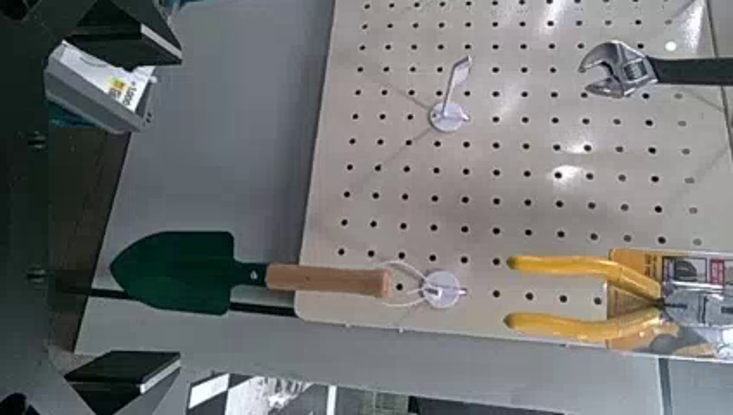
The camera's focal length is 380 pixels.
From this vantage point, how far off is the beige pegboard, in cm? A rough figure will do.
38

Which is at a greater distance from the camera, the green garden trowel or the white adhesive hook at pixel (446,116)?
white adhesive hook

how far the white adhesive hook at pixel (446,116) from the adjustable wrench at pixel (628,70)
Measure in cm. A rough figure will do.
15

